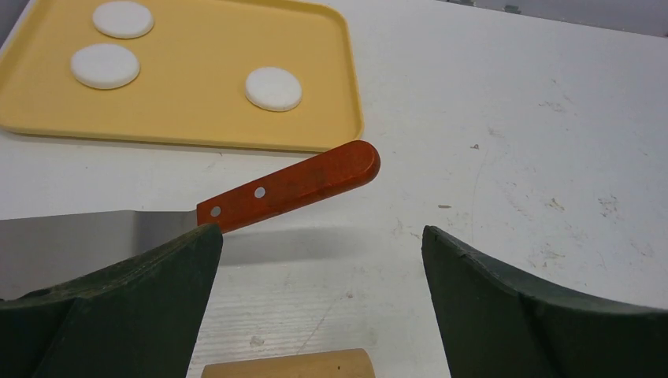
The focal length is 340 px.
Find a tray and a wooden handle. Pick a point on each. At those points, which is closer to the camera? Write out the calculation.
Tray: at (214, 38), depth ≈ 36.0 cm
Wooden handle: at (339, 169), depth ≈ 18.9 cm
Depths: 18.9 < 36.0
Answer: wooden handle
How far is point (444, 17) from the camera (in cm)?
48.8
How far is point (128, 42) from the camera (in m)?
0.33
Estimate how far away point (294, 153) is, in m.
0.31
